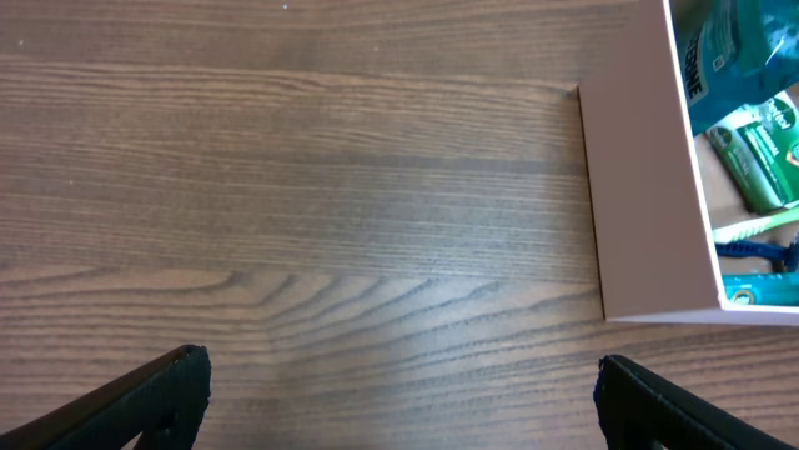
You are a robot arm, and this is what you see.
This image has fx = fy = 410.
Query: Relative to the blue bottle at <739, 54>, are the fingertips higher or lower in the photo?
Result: lower
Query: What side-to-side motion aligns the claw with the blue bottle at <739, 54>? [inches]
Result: right 6.3 in
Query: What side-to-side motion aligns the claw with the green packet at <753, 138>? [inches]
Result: right 9.8 in
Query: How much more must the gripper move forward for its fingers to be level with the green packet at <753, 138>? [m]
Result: roughly 0.212 m
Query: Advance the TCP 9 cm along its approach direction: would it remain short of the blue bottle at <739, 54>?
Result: yes
